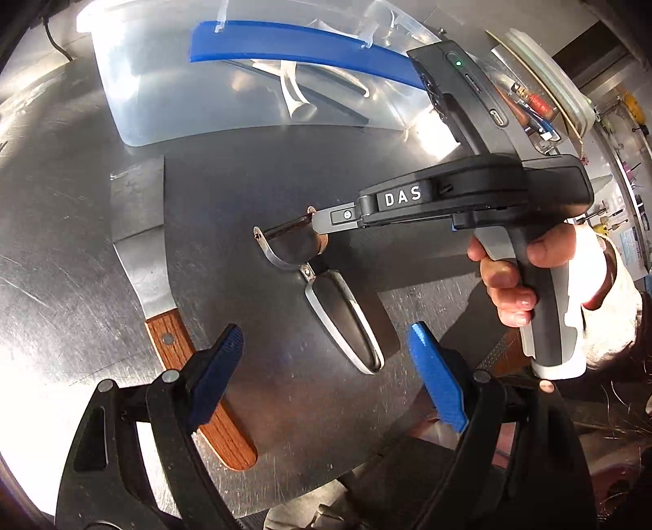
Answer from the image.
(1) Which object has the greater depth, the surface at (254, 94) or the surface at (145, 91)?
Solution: The surface at (254, 94)
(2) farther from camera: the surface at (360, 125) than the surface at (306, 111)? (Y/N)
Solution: Y
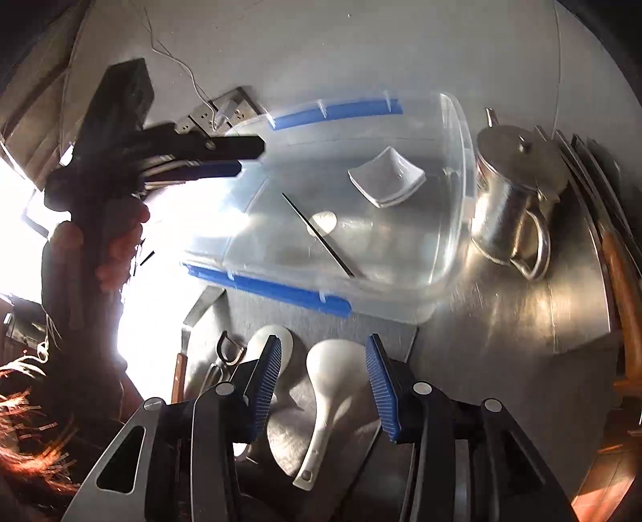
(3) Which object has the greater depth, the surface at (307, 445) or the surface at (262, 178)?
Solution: The surface at (262, 178)
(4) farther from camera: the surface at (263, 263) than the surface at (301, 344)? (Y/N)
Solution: Y
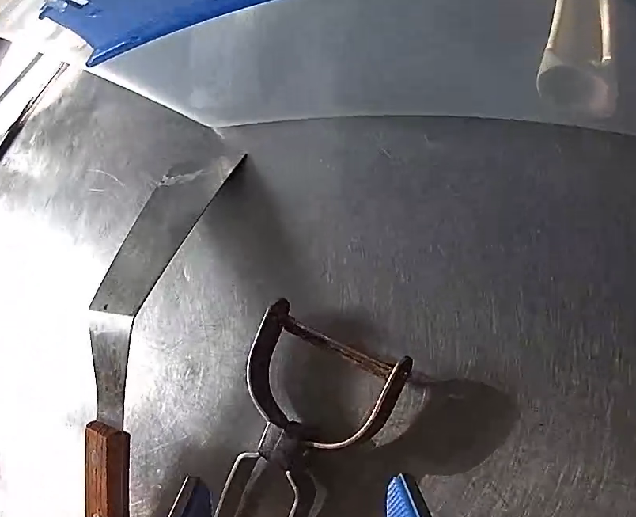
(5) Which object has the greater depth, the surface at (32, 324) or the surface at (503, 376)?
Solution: The surface at (32, 324)
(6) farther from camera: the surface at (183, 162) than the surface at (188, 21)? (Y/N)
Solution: Y
